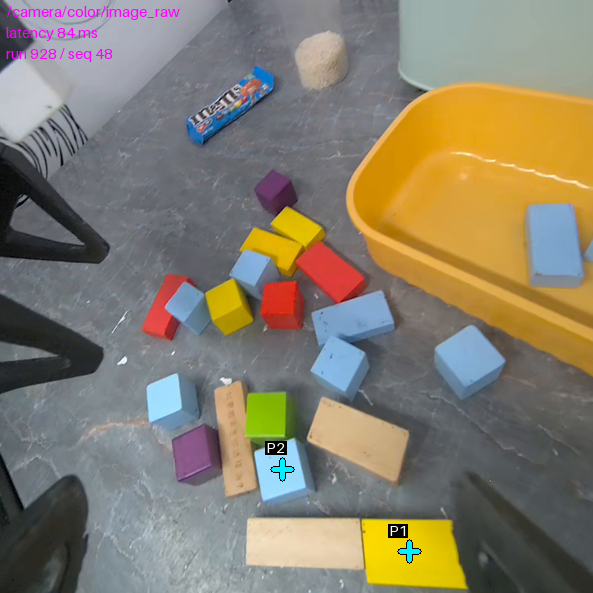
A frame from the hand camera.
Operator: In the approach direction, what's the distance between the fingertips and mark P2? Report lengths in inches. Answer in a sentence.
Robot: The gripper's remaining advance to be level with mark P2 is 4.1 inches.
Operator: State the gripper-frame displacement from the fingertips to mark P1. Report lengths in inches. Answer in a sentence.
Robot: For the tool tip to get to mark P1, move it 3.2 inches right, 5.5 inches down and 2.6 inches forward.
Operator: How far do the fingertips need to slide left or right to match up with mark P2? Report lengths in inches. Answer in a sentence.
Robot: Laterally, mark P2 lies away from the gripper tips by 0.3 inches right.
